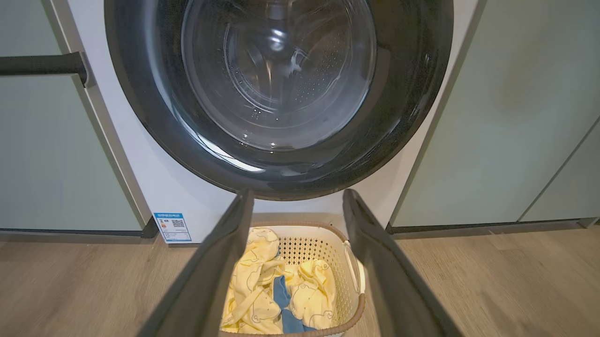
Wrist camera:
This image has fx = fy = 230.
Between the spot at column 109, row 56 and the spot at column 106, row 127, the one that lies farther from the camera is the spot at column 106, row 127.
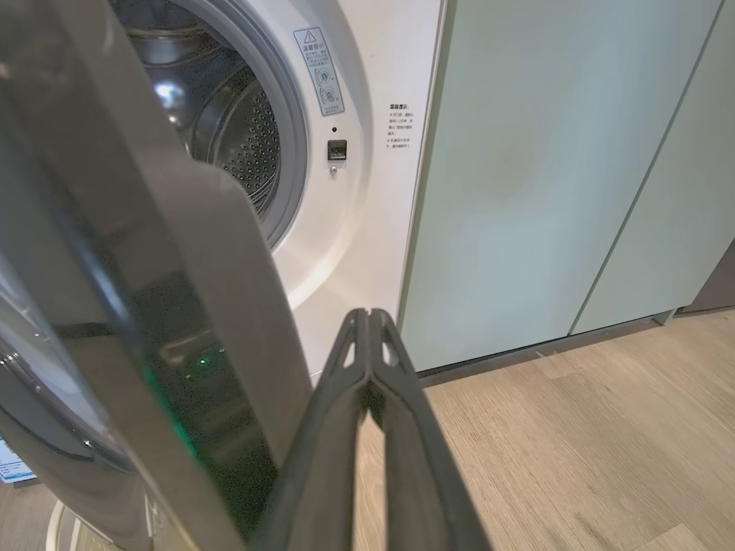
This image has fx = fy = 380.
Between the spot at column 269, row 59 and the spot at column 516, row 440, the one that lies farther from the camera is the spot at column 516, row 440.
